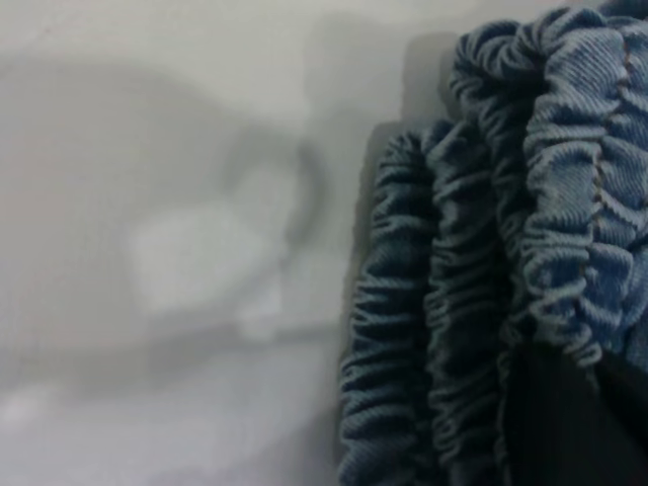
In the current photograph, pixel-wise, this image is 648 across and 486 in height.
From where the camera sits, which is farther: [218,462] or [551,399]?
[218,462]

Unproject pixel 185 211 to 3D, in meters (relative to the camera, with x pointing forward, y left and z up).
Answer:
(0.143, 0.033, 0.009)

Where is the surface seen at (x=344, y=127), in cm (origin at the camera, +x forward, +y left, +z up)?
(16.0, -0.4, 3.2)

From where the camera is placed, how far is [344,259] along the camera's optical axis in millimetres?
161

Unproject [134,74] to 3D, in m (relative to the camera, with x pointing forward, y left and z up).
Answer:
(0.138, 0.043, 0.039)

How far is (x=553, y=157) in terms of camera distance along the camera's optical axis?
111mm

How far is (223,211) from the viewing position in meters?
0.15

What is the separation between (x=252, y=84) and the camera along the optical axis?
149 mm

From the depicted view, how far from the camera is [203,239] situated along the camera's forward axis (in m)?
0.14

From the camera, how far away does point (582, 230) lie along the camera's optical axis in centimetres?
11.0

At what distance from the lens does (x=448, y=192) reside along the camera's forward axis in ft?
0.46

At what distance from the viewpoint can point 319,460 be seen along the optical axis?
15.9cm

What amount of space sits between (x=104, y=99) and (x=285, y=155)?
0.140 ft

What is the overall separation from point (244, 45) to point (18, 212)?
6.3cm

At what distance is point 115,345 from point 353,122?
80 millimetres

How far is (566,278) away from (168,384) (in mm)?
89

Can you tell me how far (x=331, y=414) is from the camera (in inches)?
6.33

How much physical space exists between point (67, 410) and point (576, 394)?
0.10 meters

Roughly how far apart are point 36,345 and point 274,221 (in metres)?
0.06

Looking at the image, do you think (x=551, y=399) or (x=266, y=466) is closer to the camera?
(x=551, y=399)
